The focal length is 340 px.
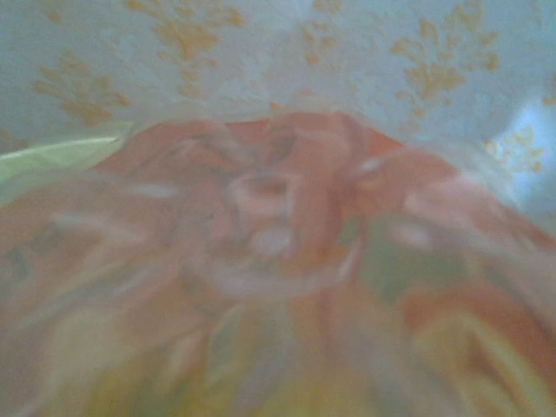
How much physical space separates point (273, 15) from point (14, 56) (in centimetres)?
15.8

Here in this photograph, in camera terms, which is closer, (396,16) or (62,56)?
(396,16)

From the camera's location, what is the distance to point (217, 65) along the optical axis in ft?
0.653

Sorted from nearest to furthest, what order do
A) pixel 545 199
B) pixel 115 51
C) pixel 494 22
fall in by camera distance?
pixel 494 22
pixel 115 51
pixel 545 199

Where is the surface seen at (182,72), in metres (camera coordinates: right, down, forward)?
(-0.055, -0.082, 0.203)

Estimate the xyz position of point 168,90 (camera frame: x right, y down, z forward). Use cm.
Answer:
(-6.6, -7.4, 21.3)

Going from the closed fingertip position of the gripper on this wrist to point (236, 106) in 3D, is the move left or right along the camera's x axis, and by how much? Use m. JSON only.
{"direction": "left", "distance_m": 0.025}

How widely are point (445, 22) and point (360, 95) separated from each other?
55 millimetres

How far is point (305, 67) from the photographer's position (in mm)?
196

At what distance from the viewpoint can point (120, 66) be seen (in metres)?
0.204

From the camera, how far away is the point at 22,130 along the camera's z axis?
0.245m

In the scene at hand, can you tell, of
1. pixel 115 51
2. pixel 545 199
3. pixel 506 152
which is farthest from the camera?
pixel 545 199

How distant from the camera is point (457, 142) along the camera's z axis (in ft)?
0.742

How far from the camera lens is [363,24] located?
0.581ft

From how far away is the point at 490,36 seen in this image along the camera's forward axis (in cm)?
17.6

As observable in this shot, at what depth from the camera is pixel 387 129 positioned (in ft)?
0.730

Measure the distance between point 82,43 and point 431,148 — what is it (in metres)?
0.227

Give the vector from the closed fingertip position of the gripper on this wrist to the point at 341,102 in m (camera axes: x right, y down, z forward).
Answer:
(0.041, -0.101, 0.118)

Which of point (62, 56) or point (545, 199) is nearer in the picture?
point (62, 56)

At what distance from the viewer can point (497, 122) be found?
21.2 cm

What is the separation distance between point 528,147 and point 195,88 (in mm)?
220

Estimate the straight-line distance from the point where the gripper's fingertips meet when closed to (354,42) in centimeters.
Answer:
16.0

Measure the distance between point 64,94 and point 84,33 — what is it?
4.8 centimetres

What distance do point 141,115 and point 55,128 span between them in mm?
69

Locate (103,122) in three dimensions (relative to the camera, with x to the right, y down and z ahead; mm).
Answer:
(-117, -60, 234)

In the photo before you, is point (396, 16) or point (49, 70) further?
point (49, 70)
